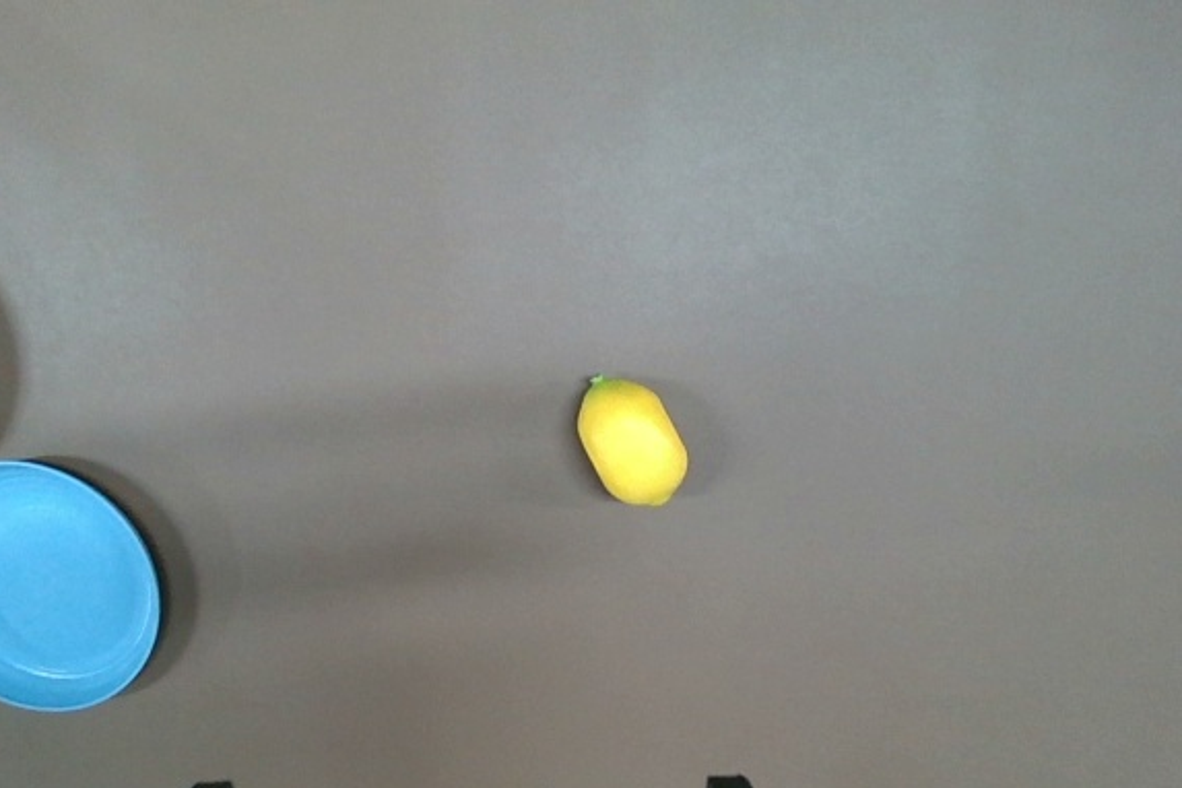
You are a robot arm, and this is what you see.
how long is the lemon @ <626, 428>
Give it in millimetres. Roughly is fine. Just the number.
91
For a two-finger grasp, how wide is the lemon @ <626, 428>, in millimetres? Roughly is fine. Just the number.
55
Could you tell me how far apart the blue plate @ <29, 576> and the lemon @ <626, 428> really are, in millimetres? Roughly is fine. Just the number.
466
